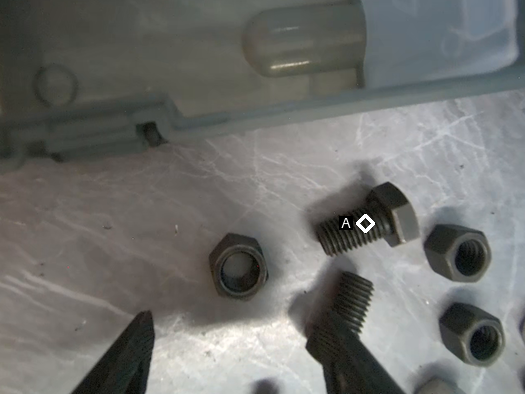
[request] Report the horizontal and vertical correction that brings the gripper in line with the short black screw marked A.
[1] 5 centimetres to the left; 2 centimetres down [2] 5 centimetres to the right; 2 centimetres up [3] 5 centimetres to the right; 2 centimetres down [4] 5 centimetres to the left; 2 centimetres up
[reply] 2
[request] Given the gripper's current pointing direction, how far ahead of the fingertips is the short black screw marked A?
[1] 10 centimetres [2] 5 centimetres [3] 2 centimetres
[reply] 3
